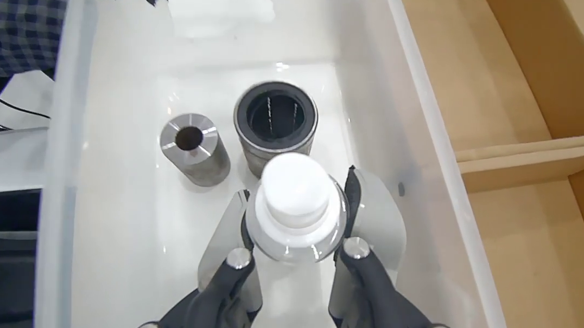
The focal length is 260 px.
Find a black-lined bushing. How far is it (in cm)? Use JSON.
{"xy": [275, 125], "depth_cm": 19.3}
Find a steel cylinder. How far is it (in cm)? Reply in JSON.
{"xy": [195, 148], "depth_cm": 16.9}
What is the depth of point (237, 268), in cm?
8.4
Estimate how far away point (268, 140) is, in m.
0.154
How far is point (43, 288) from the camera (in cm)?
10.2
